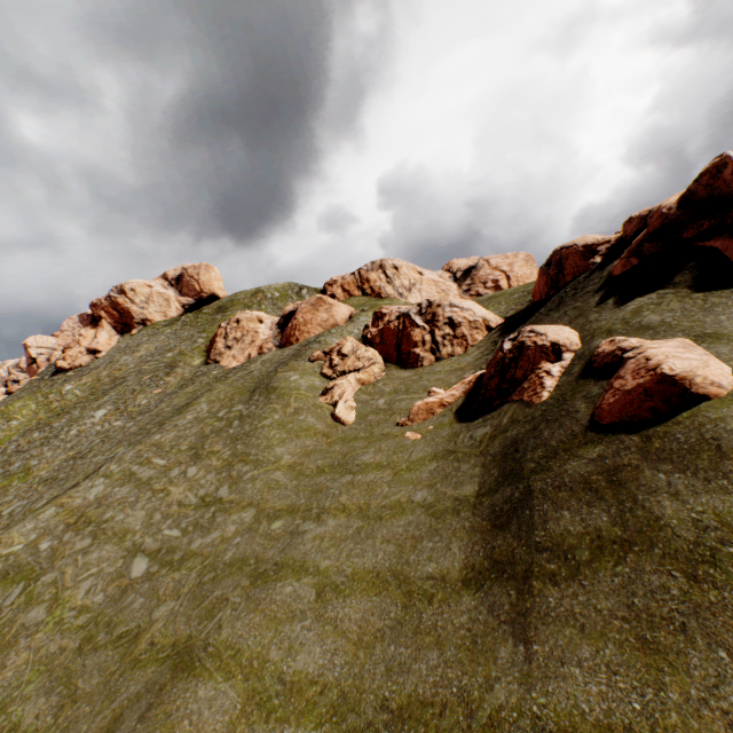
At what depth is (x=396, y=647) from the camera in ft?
28.0

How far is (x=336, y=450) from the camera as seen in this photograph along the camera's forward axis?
2100 cm

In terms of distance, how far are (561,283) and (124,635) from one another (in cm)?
3047

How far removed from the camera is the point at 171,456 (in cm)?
2503

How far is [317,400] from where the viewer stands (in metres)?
26.9

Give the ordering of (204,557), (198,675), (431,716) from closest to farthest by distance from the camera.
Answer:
(431,716), (198,675), (204,557)

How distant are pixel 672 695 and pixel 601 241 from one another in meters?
25.9

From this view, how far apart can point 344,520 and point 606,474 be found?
30.2 feet

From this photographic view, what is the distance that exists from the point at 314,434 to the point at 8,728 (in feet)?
51.4

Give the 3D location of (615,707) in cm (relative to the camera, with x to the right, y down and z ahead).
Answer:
(385, 527, 566)

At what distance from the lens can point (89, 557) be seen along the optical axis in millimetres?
17781

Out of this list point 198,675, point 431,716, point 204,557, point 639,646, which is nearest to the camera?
point 639,646

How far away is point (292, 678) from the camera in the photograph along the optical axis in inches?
349

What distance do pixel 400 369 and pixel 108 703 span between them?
2572cm

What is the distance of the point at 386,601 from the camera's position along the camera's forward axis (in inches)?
392

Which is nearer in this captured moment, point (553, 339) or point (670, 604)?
point (670, 604)

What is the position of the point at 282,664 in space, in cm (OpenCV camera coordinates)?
(-213, 756, 929)

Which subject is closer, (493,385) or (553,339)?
(553,339)

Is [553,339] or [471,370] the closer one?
[553,339]

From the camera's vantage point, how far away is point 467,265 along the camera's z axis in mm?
66000

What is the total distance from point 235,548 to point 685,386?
1639 cm

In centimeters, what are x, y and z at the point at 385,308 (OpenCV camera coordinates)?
(193, -591, 3744)

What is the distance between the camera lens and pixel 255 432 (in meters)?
24.5
